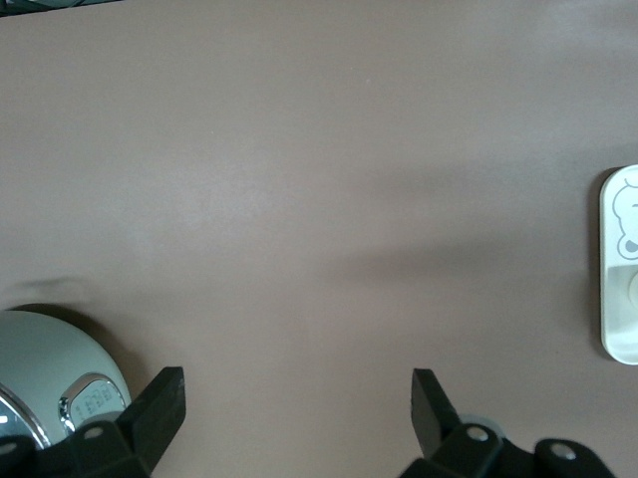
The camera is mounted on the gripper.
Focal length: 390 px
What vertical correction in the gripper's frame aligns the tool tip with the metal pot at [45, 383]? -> 3.3 inches down
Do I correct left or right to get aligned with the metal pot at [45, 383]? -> Left
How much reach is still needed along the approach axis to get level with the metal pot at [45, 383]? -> 7.1 inches
